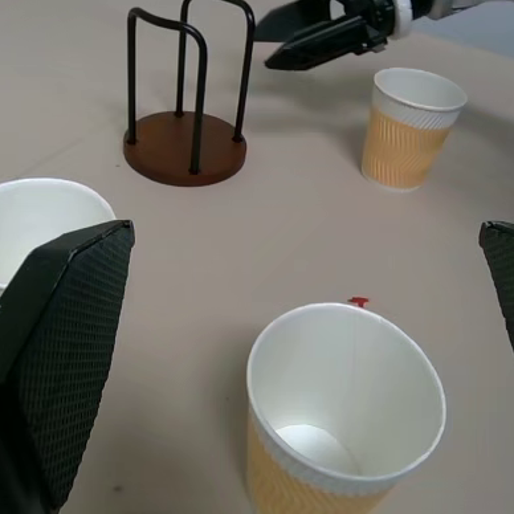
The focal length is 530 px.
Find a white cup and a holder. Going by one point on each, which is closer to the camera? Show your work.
White cup: pixel (347, 400), depth ≈ 23.5 cm
Holder: pixel (155, 139), depth ≈ 43.4 cm
Depths: 23.5 < 43.4
Closer to the camera: white cup
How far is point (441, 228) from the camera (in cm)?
39.5
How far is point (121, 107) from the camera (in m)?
0.487
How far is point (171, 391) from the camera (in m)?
0.268
